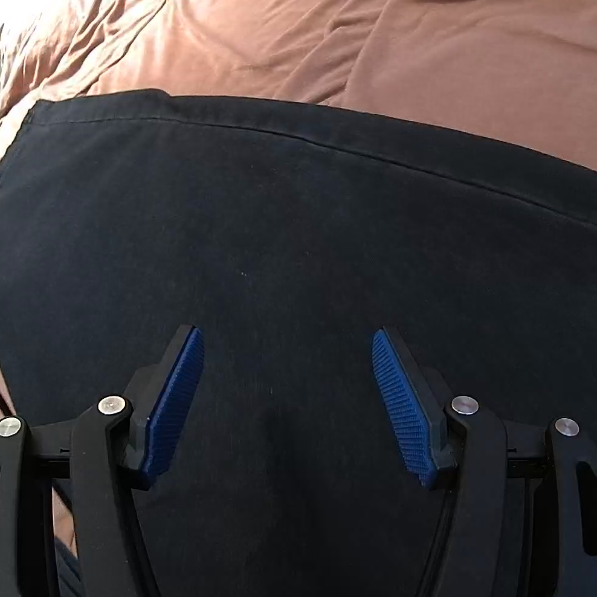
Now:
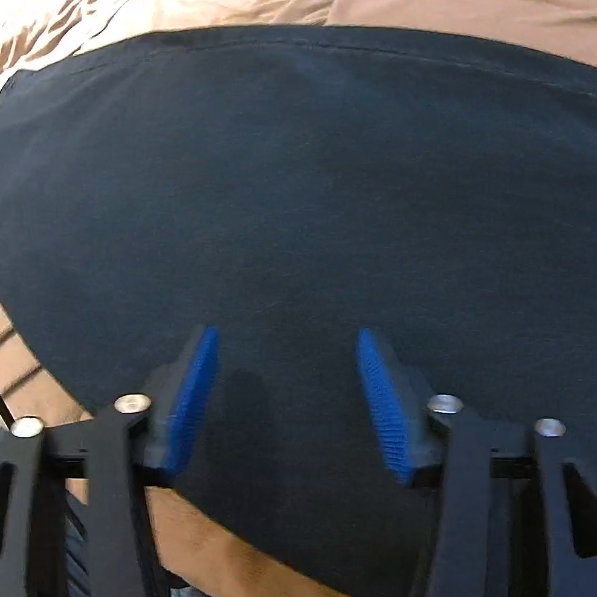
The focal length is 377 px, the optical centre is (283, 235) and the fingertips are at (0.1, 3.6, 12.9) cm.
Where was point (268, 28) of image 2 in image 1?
[273, 107]
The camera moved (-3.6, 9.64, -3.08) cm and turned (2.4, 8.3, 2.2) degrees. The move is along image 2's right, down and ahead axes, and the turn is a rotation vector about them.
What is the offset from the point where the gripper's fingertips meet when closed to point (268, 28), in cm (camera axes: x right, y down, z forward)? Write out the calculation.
Match in image 1: (273, 107)
Lens distortion: too large to triangulate
Depth by eye ~ 28.4 cm
Right of the camera ~ -1.3 cm
Down from the camera ~ -17.5 cm
From the fingertips = (right, down, depth) - fingertips = (-1.3, -17.5, 28.4) - (0.1, 3.6, 12.9) = (-1.4, -21.1, 15.5) cm
Is that point where the fingertips would close? no
